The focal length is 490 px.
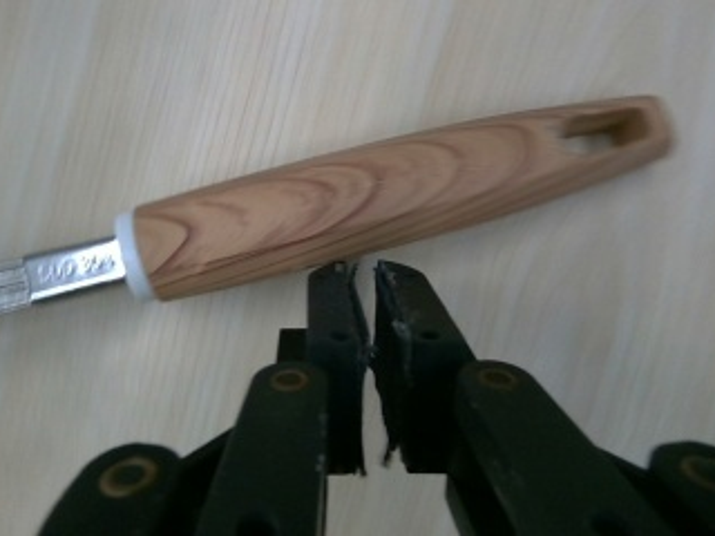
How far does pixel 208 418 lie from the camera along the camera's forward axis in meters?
0.119

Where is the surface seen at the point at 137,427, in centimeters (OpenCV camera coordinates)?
(-5.5, 4.0, 11.8)

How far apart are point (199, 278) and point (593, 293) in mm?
98

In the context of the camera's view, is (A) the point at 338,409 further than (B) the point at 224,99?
No

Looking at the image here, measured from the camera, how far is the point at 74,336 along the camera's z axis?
0.379ft

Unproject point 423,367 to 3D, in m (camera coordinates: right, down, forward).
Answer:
(0.010, 0.015, 0.074)

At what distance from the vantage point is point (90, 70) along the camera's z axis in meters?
0.114

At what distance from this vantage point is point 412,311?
3.22 inches

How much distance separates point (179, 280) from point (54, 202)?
41mm

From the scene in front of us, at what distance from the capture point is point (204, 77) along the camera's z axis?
11.7 centimetres

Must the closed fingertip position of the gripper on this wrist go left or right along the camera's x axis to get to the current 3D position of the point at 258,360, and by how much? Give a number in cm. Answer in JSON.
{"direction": "left", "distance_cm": 2.7}

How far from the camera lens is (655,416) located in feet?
0.431

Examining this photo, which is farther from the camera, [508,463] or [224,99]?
[224,99]

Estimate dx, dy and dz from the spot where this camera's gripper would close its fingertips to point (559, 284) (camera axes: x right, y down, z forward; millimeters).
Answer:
(50, -3, 13)

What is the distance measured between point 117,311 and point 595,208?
123mm

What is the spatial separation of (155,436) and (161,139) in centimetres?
7.4

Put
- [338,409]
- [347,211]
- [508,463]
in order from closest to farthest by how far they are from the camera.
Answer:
1. [508,463]
2. [338,409]
3. [347,211]

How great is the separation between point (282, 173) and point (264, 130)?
18 millimetres

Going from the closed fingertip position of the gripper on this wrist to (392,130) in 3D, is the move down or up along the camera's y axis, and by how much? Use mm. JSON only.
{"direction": "up", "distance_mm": 42}

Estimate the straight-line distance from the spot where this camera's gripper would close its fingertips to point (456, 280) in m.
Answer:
0.026

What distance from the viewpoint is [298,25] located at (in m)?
0.119

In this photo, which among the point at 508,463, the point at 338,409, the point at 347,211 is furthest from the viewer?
the point at 347,211

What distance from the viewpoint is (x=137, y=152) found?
4.55 inches

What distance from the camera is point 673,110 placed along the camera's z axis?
0.422ft

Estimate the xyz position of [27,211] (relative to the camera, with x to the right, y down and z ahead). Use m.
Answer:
(-0.081, -0.014, 0.113)

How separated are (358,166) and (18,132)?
0.084m

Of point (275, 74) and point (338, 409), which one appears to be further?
point (275, 74)
